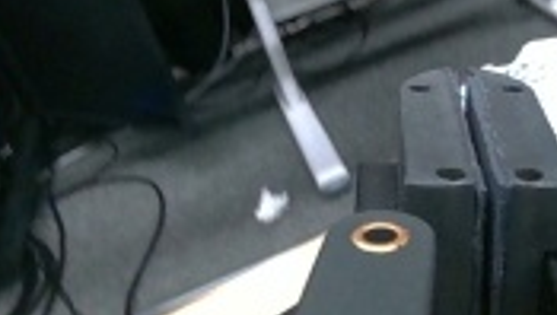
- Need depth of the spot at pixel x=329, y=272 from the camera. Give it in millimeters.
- Roughly 68 mm.
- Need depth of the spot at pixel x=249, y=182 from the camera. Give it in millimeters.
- Roughly 1598 mm.
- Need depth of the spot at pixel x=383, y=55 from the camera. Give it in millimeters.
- Roughly 1819 mm.
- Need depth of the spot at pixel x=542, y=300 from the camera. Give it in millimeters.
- Roughly 80 mm.
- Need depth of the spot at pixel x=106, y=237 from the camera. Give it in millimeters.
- Roughly 1618 mm.
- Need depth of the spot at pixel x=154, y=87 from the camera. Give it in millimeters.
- Roughly 1530 mm.
